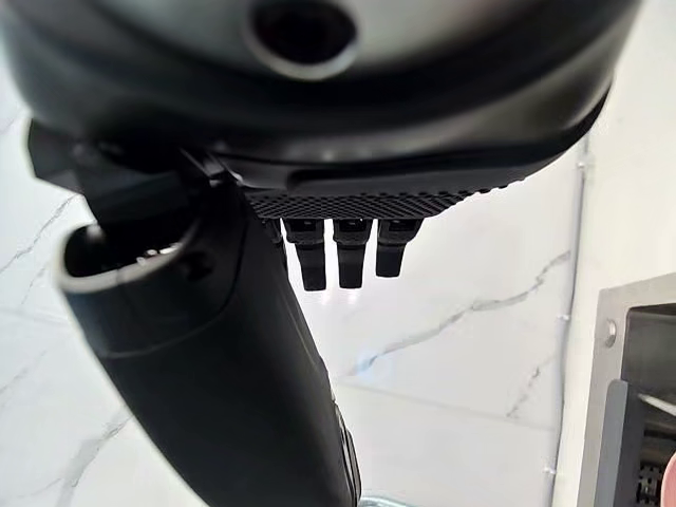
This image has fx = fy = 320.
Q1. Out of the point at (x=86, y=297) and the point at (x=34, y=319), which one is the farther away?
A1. The point at (x=34, y=319).

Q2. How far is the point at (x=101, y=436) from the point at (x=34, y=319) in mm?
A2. 221 mm.

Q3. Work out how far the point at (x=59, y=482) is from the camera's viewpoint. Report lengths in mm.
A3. 470 mm.

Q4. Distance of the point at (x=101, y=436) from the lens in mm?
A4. 475 mm.

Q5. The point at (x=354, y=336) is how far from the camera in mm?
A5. 466 mm.

